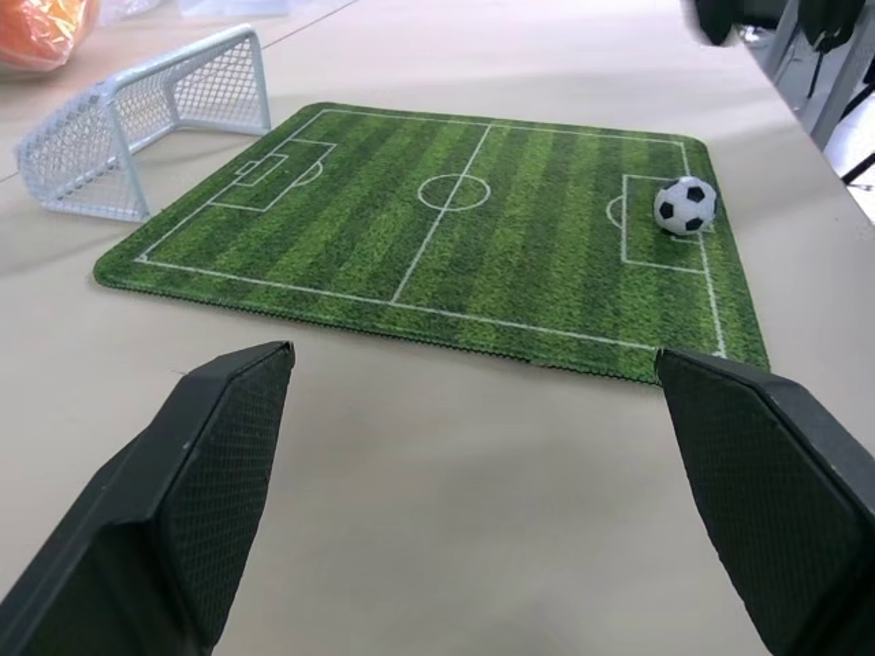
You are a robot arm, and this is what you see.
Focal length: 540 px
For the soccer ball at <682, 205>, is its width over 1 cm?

yes

